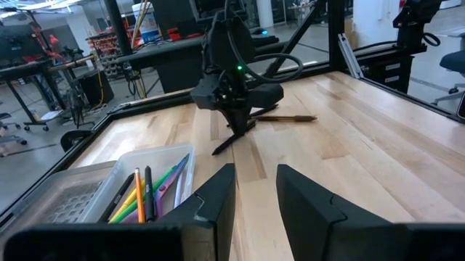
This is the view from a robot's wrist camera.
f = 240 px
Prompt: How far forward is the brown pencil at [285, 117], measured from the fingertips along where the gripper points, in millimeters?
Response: 395 millimeters ahead.

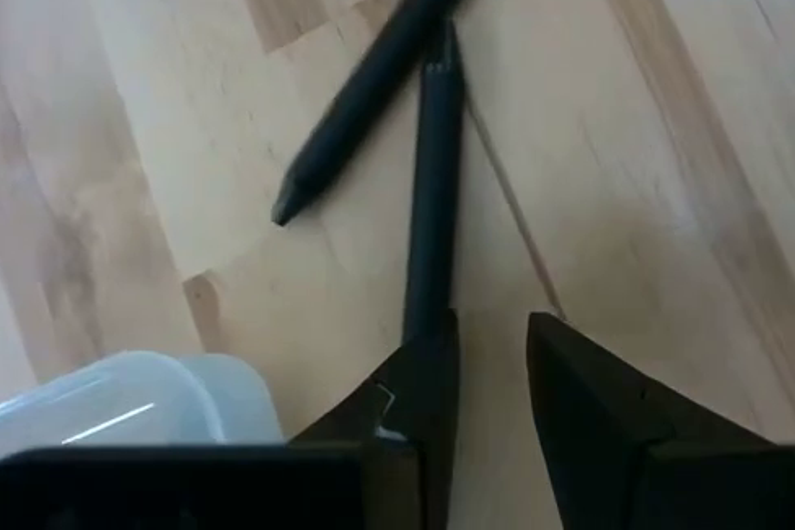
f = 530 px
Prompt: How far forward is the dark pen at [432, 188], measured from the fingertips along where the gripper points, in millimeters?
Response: 15 millimeters ahead.

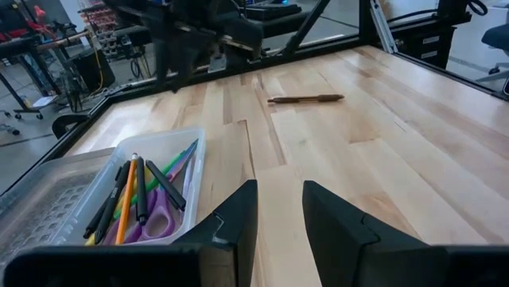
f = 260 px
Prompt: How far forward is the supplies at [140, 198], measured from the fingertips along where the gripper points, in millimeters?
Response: 163 millimeters ahead.

